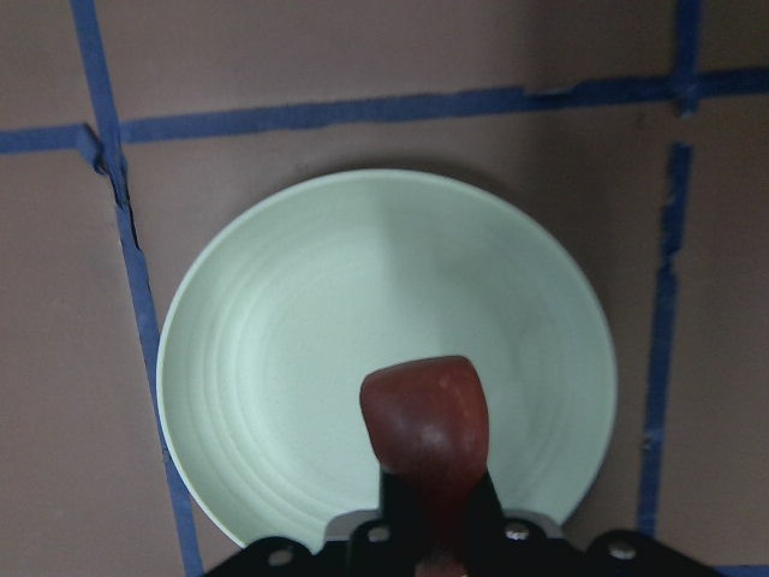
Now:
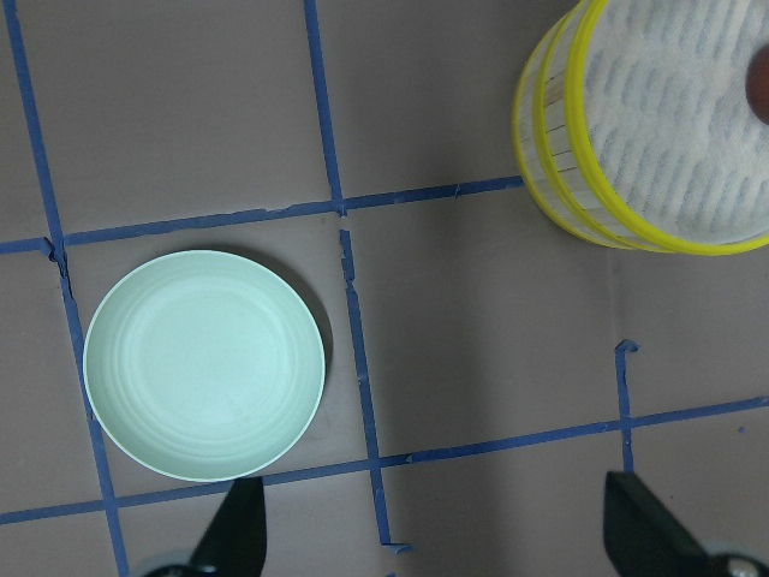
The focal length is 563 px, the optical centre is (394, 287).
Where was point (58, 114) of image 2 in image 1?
out of view
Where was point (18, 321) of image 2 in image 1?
[43, 281]
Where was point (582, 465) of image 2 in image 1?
out of view
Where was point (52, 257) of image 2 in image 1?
[99, 166]
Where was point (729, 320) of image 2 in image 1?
out of view
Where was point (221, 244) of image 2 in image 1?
[425, 159]
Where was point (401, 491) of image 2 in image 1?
out of view
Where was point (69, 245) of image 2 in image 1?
[130, 144]
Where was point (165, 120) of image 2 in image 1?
out of view
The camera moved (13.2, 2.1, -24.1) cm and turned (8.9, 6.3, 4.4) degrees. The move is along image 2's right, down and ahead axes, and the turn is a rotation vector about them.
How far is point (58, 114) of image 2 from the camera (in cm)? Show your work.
In image 1: out of view, so can't triangulate
Depth ≈ 45.6 cm
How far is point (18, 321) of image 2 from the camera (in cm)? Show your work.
In image 1: (43, 281)
Lens distortion: small
With the camera's turn undone = (43, 281) rotated by (-8.9, -6.3, -4.4) degrees = (-52, 404)
Shift in y = 404 − 321 = 83 px
Pixels from centre = 404 − 287 = 117 px
Depth = (focal length × move down − pixels from centre × move ahead) ÷ shift = (563 × 2.1 − 117 × (-24.1)) ÷ 83 = (1182.3 − (-2819.7)) ÷ 83 = 4002 ÷ 83 = 48.2 cm
